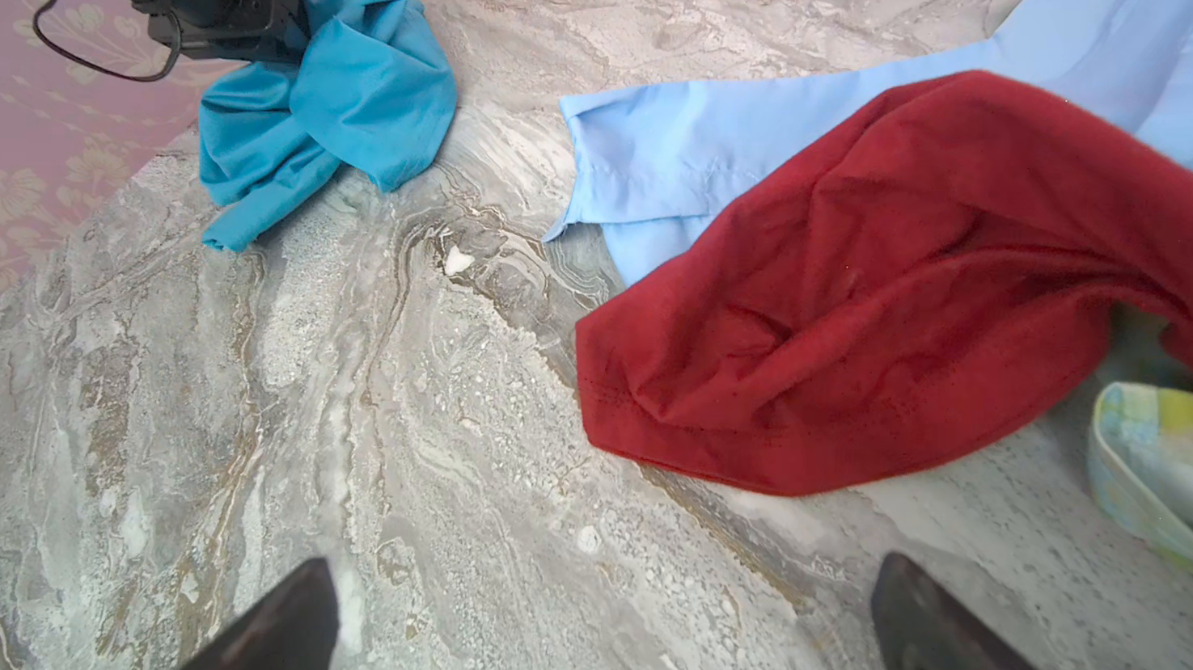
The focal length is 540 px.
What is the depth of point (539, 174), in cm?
36.3
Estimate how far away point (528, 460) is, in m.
0.26
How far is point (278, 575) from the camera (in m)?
0.26
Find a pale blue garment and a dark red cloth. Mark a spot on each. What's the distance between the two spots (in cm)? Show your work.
Pale blue garment: at (1190, 19), depth ~ 20.2 cm
Dark red cloth: at (878, 316), depth ~ 20.2 cm
Gap in the image plane ~ 15.6 cm
Depth gap = 20.2 - 20.2 = 0.0 cm
Straight-line distance = sqrt(gap in the image plane**2 + depth gap**2) = sqrt(15.6**2 + 0.0**2) = 15.6 cm
